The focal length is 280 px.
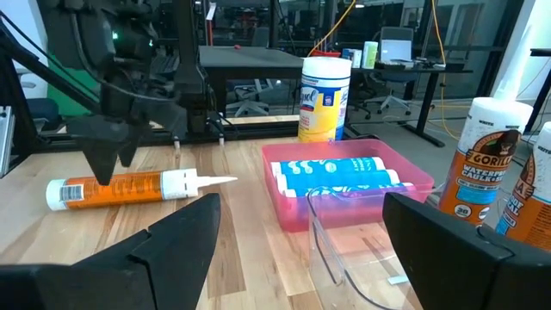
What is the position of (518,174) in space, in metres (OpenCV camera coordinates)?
(2.052, 0.162, 2.408)

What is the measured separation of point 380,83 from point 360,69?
1.580 meters

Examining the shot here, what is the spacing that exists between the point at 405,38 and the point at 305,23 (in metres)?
1.537

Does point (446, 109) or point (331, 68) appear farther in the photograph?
point (446, 109)

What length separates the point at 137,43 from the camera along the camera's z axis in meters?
0.352

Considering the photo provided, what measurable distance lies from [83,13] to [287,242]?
1.166ft

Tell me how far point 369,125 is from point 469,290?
3.641 m

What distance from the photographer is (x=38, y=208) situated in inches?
17.33

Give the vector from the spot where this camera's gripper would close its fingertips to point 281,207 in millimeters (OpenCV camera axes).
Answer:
(-10, 58, 300)

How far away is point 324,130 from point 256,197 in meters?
0.236

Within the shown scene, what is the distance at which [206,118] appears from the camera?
701 mm

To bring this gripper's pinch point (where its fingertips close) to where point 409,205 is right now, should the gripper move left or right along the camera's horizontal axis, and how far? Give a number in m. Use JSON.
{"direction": "right", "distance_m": 0.032}

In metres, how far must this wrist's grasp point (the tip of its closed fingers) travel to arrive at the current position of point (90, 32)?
0.301

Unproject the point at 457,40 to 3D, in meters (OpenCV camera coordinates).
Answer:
(2.845, -1.862, 4.504)

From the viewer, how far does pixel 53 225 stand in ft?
1.335

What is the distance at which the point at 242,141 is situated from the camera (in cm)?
72.6

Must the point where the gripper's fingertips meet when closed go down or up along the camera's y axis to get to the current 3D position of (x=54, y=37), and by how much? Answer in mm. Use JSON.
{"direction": "up", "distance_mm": 134}

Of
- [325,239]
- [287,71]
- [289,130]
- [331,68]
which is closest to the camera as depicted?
[325,239]

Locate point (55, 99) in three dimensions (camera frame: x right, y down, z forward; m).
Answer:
(-2.007, -0.498, 2.457)

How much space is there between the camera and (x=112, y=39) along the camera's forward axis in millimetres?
303

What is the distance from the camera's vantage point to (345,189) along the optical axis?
1.476 ft

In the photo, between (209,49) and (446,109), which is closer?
(209,49)

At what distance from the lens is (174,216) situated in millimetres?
83

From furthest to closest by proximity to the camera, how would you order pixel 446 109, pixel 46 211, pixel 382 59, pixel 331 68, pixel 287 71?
pixel 446 109 → pixel 382 59 → pixel 287 71 → pixel 331 68 → pixel 46 211

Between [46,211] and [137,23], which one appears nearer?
[137,23]

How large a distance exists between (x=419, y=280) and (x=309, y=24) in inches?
169.34

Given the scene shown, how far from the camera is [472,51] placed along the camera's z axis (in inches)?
177.95
